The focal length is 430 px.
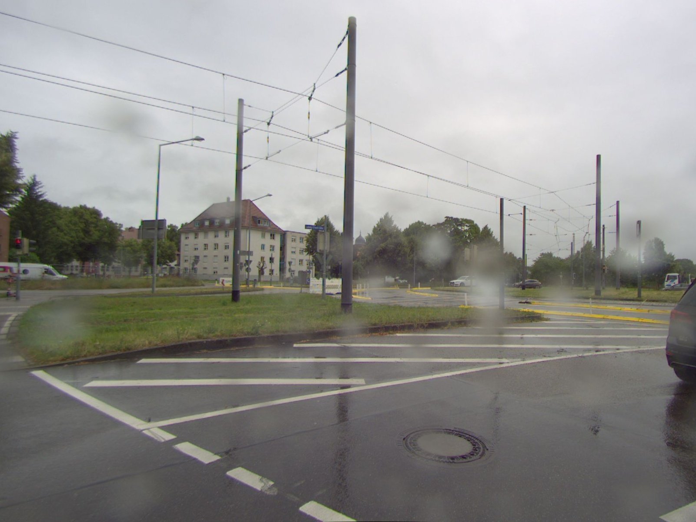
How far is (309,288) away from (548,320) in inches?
690

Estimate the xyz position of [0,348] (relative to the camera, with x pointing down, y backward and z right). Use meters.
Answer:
(1.35, -7.25, -5.53)

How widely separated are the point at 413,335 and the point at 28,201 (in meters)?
97.6

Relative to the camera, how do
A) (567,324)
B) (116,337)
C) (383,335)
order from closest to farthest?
(116,337) → (383,335) → (567,324)

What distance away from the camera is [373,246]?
248 ft

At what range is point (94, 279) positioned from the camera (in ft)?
123

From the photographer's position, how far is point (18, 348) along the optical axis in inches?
283

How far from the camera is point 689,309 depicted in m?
4.75

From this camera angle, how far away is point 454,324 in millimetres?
10594

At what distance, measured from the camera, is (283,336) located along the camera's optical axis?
816 centimetres

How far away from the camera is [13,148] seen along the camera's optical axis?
25.7 metres

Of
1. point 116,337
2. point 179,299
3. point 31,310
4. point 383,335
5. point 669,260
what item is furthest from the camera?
point 669,260

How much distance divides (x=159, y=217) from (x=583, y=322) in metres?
26.3

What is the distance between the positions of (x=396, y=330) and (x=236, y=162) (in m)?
13.0

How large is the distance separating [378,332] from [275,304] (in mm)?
8041

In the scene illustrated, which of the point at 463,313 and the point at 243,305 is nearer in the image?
the point at 463,313

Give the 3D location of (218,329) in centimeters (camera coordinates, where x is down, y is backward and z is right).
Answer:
(118, -795, -234)

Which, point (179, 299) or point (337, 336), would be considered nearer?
point (337, 336)

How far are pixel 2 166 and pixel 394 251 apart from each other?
179ft

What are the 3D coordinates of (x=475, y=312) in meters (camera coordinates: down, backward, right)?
(1.35, -11.50, 3.49)

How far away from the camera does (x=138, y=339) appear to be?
7048 millimetres

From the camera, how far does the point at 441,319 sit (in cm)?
1049

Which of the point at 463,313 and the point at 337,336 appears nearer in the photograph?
the point at 337,336
